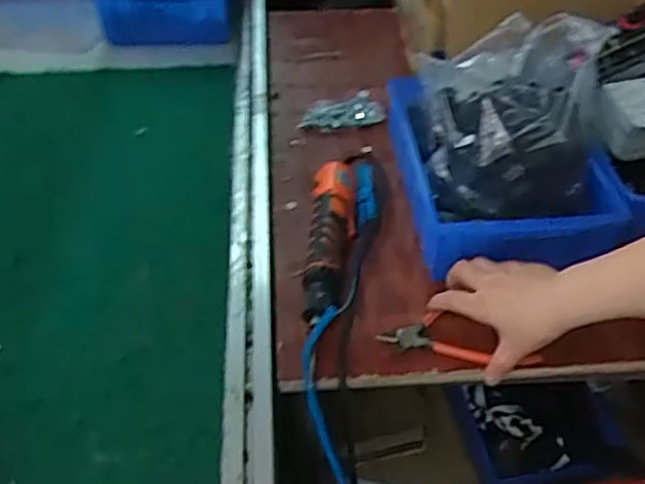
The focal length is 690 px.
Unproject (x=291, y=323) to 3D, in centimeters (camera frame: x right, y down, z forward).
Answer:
(-3.0, 8.0, 67.7)

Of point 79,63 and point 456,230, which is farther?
point 79,63

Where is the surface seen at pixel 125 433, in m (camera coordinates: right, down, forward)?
(-0.163, 0.158, 0.571)

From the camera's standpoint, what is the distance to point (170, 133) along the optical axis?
0.86 meters

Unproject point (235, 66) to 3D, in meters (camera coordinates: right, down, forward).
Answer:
(-0.127, -0.256, 1.005)

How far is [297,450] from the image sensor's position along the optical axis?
954 millimetres

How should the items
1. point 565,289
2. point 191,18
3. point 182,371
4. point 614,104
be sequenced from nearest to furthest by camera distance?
1. point 565,289
2. point 182,371
3. point 614,104
4. point 191,18

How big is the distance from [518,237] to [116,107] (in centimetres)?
53.7

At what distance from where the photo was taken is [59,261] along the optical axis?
0.71 meters

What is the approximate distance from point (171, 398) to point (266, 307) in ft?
0.44

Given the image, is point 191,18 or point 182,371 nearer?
point 182,371

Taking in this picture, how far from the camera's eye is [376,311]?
0.69m

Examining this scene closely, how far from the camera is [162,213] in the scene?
30.40 inches

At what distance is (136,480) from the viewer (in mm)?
539

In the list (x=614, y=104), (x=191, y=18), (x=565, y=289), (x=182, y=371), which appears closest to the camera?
(x=565, y=289)

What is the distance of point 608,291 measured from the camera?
518 millimetres

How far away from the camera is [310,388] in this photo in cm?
62.3

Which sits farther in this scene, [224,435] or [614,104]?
[614,104]

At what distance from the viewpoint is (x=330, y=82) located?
105.3cm

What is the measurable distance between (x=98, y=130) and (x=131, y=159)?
0.216 feet

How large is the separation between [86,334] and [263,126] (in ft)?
1.18

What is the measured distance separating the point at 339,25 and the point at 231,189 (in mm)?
473

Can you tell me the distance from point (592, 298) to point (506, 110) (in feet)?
0.75
